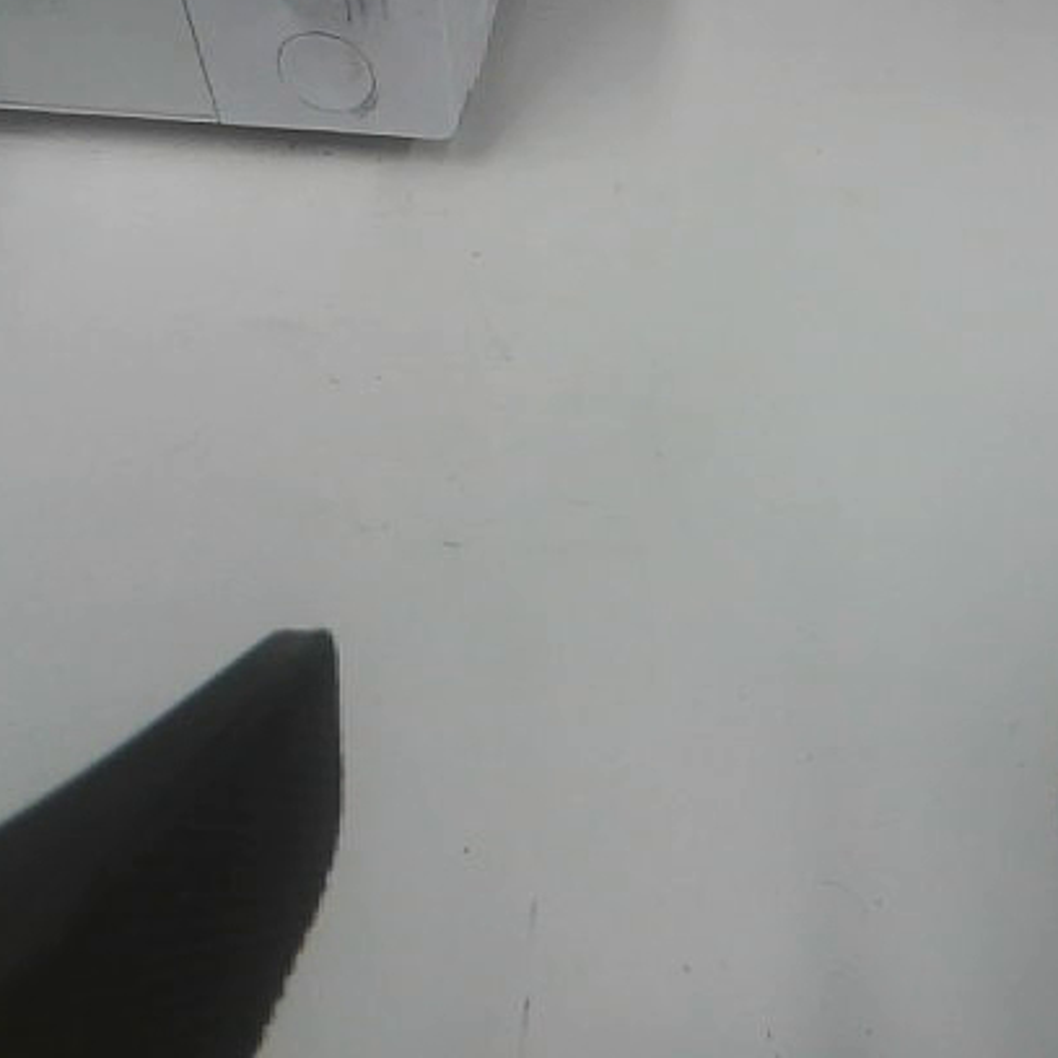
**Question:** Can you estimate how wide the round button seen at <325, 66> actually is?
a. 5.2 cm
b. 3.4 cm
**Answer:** b

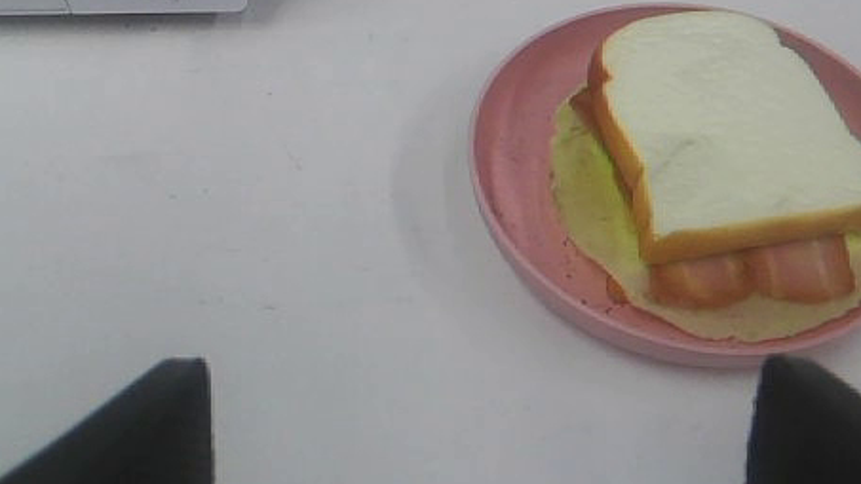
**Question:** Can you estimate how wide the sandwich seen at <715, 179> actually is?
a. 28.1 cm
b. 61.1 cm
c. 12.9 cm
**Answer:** c

